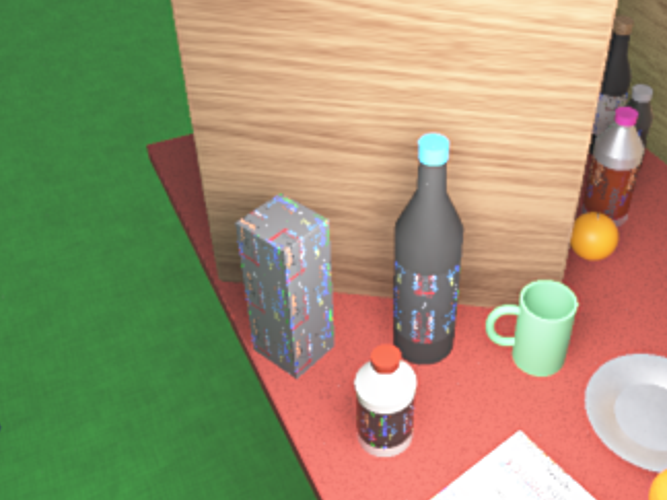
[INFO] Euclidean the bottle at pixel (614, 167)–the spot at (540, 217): 22 cm
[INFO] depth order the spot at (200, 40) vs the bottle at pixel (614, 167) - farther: the bottle at pixel (614, 167)
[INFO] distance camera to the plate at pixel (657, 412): 91 cm
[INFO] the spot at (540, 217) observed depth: 94 cm
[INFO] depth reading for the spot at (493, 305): 105 cm
